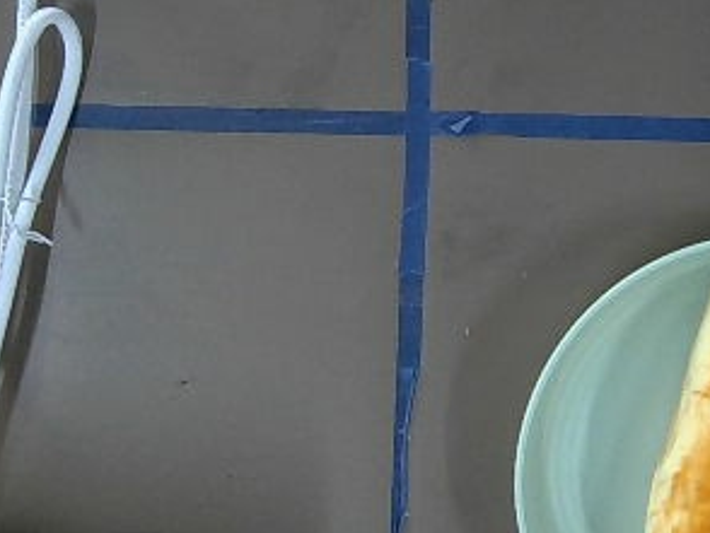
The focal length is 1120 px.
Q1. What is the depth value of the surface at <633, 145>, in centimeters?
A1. 45.2

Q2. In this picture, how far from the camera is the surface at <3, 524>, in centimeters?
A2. 48.5

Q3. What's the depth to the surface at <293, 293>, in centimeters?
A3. 46.7

